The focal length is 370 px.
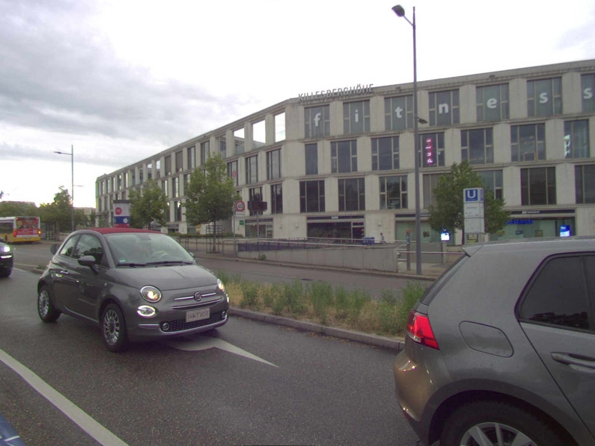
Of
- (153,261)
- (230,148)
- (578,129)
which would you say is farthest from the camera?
(230,148)

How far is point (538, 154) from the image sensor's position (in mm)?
35362

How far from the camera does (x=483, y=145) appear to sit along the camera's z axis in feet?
119

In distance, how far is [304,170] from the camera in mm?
40391

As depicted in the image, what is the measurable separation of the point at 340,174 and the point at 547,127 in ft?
62.1

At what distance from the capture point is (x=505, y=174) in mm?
35599

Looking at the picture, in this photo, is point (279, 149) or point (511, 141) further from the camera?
point (279, 149)

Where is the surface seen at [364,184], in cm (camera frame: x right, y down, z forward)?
(694, -385, 3901)

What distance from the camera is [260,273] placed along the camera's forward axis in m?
15.2

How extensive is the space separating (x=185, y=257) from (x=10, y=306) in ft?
13.7

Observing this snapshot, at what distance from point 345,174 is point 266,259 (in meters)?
21.7

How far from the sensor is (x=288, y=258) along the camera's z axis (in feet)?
61.4

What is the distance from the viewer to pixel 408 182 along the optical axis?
3772 cm

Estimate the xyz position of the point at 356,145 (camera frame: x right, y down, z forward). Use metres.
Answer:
(6.16, -7.91, 39.11)

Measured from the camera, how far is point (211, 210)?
24130 mm

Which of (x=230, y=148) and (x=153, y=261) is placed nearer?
(x=153, y=261)

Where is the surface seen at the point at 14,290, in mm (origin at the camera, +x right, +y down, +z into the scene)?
(-7089, 1652, 8908)

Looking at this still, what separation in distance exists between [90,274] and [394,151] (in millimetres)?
36628

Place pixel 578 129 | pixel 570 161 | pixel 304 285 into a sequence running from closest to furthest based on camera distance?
pixel 304 285
pixel 570 161
pixel 578 129

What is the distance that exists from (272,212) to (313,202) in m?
5.42

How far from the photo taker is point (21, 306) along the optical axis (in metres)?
6.90

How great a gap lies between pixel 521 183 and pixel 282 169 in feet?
76.4
